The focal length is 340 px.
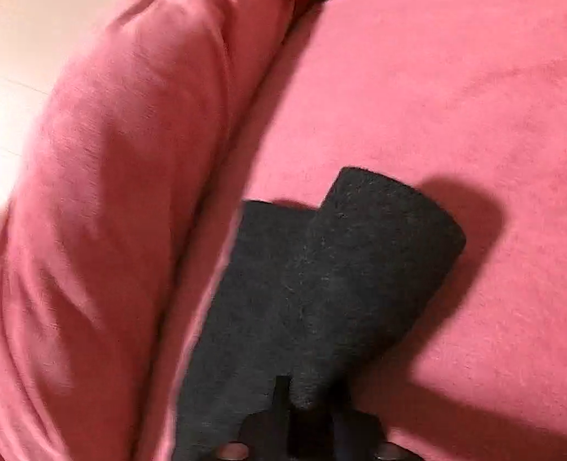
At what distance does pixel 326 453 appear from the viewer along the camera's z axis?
98 mm

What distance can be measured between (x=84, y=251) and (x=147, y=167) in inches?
2.83

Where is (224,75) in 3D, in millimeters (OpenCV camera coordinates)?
(-48, -124, 249)

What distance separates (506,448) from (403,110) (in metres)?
0.152

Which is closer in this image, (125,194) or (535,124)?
(535,124)

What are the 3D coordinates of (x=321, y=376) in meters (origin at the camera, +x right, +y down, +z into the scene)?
(0.012, 0.048, 0.106)

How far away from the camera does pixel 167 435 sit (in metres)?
0.196

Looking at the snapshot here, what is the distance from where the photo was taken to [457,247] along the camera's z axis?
100mm

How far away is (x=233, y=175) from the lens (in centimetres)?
25.6

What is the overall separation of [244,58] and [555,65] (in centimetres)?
22.5

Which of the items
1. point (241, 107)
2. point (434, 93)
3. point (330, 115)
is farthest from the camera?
point (241, 107)

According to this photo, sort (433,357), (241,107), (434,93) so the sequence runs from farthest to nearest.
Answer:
(241,107), (434,93), (433,357)

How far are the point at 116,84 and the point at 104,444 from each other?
10.72 inches

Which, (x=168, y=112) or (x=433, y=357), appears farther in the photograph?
(x=168, y=112)

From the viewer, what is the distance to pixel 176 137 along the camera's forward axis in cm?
23.4

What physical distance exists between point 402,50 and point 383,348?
0.169 meters

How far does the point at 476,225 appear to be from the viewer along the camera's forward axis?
0.108 metres

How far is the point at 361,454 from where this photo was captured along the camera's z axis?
0.071 meters

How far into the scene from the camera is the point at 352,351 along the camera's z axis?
0.342 feet

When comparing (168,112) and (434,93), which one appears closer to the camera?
(434,93)

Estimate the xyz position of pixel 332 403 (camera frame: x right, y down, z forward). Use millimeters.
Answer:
(16, 56, 100)

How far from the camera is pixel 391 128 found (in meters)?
0.158

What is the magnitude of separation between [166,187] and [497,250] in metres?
0.208
